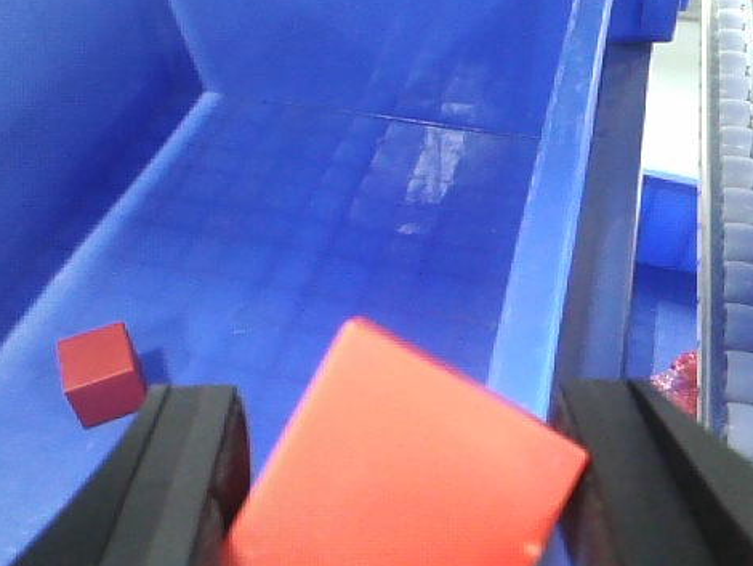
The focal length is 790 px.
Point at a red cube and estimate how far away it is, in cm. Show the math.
Position in the image: (103, 384)
Edge pixels: (86, 331), (114, 417)
Size in pixels = sqrt((114 - 86)**2 + (417 - 331)**2) = 90 px
Physical size ~ 4.7 cm
Depth = focal length * physical size / size in pixels = 790 * 4.7 / 90 = 41.3 cm
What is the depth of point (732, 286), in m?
0.496
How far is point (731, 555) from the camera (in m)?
0.075
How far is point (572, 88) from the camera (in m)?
0.356
